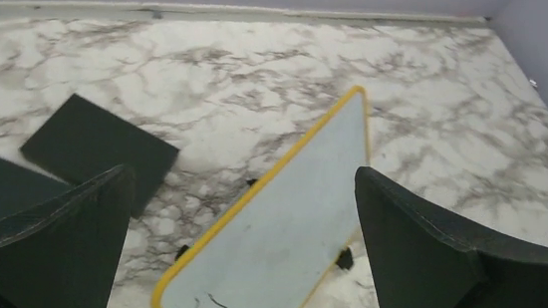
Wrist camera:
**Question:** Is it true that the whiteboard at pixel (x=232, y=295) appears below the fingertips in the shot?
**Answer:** Yes.

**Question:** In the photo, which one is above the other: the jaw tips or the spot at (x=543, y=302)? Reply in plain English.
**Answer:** The jaw tips appear above the spot at (x=543, y=302) in the photo.

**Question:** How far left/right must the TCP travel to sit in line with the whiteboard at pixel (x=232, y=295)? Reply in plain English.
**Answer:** Centering the tool tip on the whiteboard calls for a sideways translation of 1.8 cm left.

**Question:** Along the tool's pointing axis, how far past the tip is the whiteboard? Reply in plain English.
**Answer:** For the fingertips to be even with the whiteboard, the arm must advance 2.3 cm.

